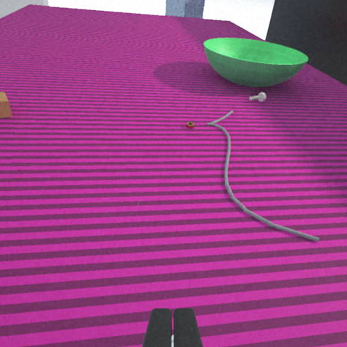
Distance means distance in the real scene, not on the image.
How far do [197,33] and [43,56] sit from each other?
53.2 centimetres

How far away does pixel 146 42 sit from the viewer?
0.76 metres

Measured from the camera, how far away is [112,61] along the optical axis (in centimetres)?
59.4

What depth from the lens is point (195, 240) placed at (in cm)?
22.3

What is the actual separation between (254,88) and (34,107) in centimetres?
37.3

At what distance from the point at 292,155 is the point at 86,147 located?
9.48 inches

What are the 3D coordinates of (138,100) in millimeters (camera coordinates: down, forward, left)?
(-112, 438, 53)

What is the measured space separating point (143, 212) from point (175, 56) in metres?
0.53

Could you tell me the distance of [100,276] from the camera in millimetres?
191

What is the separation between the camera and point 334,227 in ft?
0.81

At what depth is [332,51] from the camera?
2.945 feet

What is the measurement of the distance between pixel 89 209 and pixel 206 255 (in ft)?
0.34

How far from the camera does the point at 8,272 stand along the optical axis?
0.19m

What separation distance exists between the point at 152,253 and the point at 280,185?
156 millimetres

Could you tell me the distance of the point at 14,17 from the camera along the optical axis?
0.88m

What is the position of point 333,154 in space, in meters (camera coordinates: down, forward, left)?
(-0.024, 0.354, -0.199)

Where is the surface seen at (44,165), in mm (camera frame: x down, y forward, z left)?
(-8, 285, 128)

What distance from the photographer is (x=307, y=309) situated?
0.605 feet
